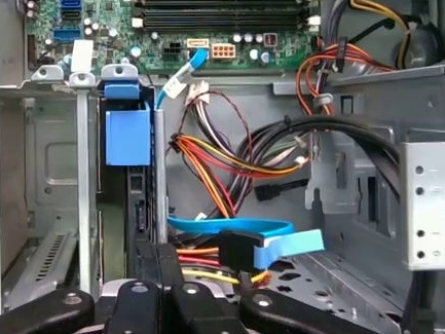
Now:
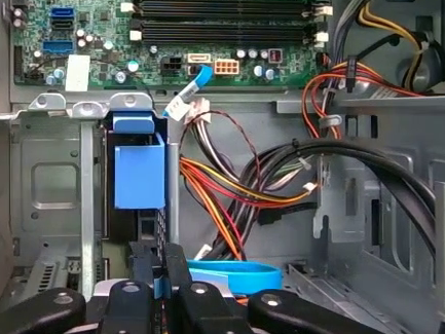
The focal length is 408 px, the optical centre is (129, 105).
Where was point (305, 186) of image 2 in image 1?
[297, 160]
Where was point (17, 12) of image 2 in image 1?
[30, 4]
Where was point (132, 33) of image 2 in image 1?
[133, 20]
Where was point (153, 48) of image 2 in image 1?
[154, 35]
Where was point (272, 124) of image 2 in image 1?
[271, 106]
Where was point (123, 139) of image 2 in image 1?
[114, 106]
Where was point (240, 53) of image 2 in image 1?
[237, 38]
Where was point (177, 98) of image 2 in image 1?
[173, 78]
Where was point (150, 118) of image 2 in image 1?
[137, 86]
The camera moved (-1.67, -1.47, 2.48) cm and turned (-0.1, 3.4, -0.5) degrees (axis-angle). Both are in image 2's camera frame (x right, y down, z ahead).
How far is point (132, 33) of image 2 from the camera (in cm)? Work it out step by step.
Match in image 1: (133, 20)
Lens distortion: small
Without the rotation = (133, 20) rotated by (0.1, -3.4, 0.5) degrees = (110, 19)
Shift in x = 110 - 132 = -22 px
Pixels from centre = 110 - 129 = -19 px
Depth = (focal length * move right - pixels from centre * move ahead) / shift = (408 * (-1.67) - (-19) * 2.48) / (-22) = (-681.36 - (-47.12)) / (-22) = -634.24 / (-22) = 28.8 cm
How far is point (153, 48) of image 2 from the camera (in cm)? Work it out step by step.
Match in image 1: (154, 35)
Lens distortion: small
Without the rotation = (154, 35) rotated by (0.1, -3.4, 0.5) degrees = (130, 35)
Shift in x = 130 - 153 = -23 px
Pixels from centre = 130 - 129 = 1 px
Depth = (focal length * move right - pixels from centre * move ahead) / shift = (408 * (-1.67) - 1 * 2.48) / (-23) = (-681.36 - 2.48) / (-23) = -683.84 / (-23) = 29.7 cm
